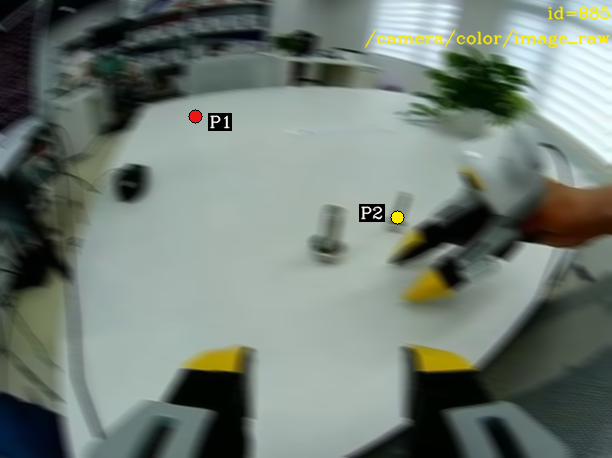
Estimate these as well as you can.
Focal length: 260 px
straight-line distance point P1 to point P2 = 68 cm
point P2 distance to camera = 35 cm
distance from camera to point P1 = 71 cm
